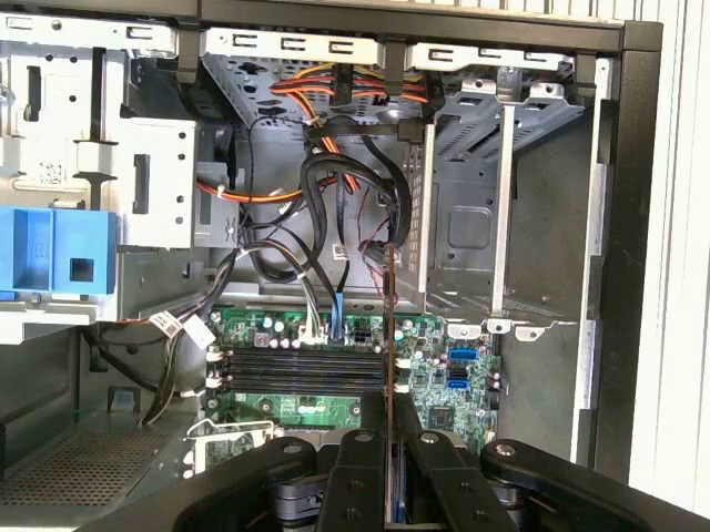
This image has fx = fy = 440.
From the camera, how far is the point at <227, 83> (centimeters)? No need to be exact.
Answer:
In camera coordinates, the point at <227, 83> has a depth of 26 centimeters.
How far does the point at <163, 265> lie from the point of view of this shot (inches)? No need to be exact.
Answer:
Looking through the camera, the point at <163, 265> is about 11 inches away.
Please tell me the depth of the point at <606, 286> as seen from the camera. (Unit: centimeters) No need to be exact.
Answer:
The camera sees the point at <606, 286> at a depth of 21 centimeters.
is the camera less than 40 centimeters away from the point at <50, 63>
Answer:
Yep.
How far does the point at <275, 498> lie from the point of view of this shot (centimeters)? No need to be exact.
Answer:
The camera sees the point at <275, 498> at a depth of 10 centimeters.
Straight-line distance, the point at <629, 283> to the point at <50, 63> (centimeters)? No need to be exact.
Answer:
Going straight from the point at <629, 283> to the point at <50, 63> covers 30 centimeters.
